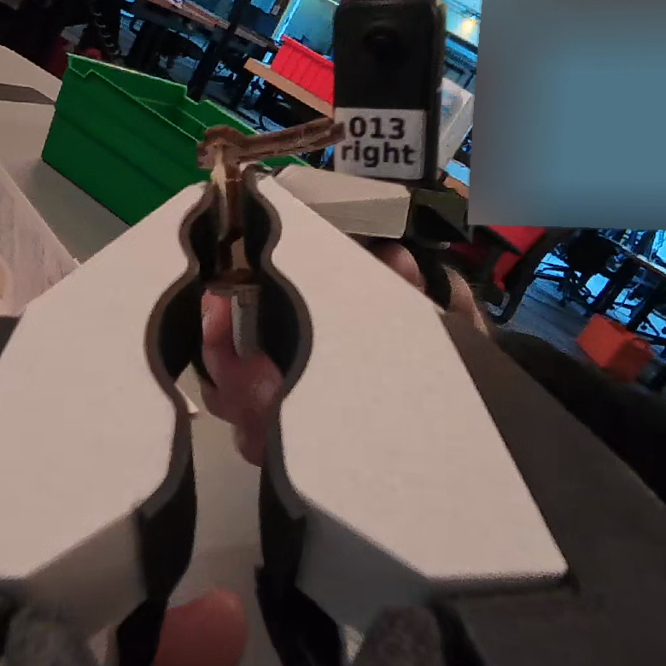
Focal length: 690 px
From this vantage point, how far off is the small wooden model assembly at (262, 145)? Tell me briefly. I'd say 5.8 inches.
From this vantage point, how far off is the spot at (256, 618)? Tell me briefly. I'd say 12.0 inches.
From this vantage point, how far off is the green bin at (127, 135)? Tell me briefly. I'd say 22.1 inches.
